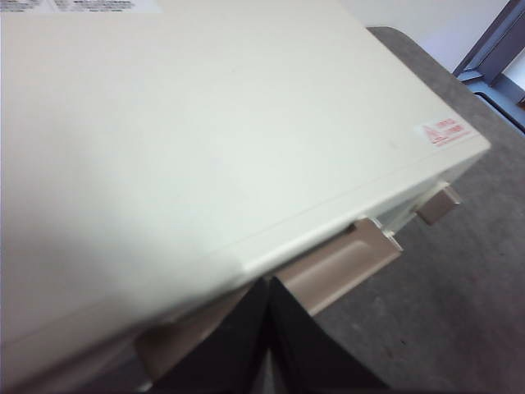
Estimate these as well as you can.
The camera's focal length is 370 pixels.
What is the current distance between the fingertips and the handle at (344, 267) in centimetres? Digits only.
7.0
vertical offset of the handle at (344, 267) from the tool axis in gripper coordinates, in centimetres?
down: 2.5
